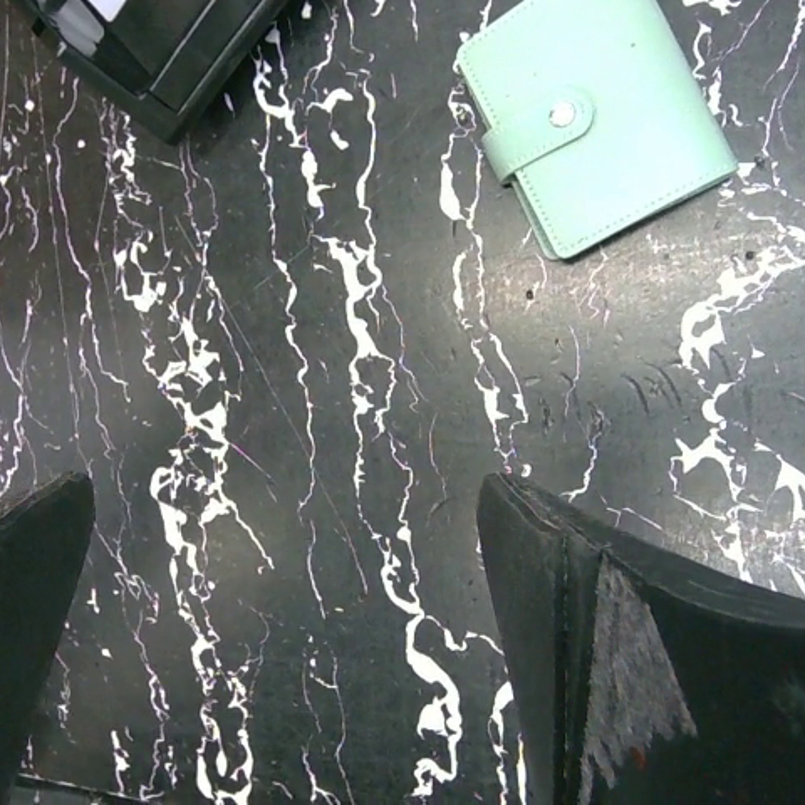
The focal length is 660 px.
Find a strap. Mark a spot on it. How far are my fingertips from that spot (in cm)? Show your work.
Where the fingertips would meet: at (283, 483), depth ≈ 14.9 cm
Strap: at (555, 121), depth ≈ 27.0 cm
Forward = object depth - fingertip depth = 27.0 - 14.9 = 12.1 cm
Right of the fingertips ≈ 10.6 cm
Down from the fingertips ≈ -13.5 cm
Straight-line distance = √(forward² + right² + down²) = √(12.1² + 10.6² + (-13.5)²) = 21.0 cm
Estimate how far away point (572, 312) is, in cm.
29.4
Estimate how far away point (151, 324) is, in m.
0.383
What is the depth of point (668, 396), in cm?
28.2
